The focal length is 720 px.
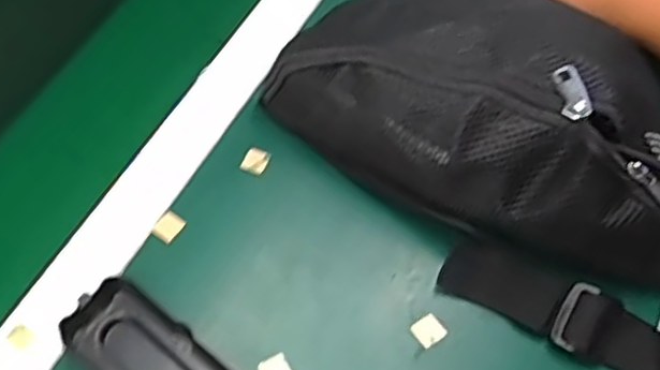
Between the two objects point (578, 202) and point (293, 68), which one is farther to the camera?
point (293, 68)

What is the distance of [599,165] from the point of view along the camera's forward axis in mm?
401

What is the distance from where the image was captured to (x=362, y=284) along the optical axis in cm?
44.7

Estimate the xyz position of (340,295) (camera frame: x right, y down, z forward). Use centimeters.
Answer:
(0.6, 6.7, 44.2)

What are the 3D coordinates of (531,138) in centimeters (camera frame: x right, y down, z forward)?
(11.2, -2.6, 40.7)

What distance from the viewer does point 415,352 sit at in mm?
424

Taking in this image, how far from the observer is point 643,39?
49.0cm

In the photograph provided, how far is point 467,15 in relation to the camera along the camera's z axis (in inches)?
18.16

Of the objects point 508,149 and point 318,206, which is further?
point 318,206

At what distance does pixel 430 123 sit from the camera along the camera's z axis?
42.4 cm

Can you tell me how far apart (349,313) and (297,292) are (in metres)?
0.035

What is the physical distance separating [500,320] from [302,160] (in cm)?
16.2

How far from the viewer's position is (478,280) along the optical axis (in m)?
0.437

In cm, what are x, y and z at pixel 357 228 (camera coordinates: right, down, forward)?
(1.8, 2.8, 46.5)

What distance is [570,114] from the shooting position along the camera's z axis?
40.5cm

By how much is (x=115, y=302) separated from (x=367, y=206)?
0.547ft

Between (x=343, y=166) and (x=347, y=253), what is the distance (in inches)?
2.32

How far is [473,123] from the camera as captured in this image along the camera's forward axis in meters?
0.415

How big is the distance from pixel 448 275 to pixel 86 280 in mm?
219

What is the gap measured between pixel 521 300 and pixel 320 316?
11.8cm
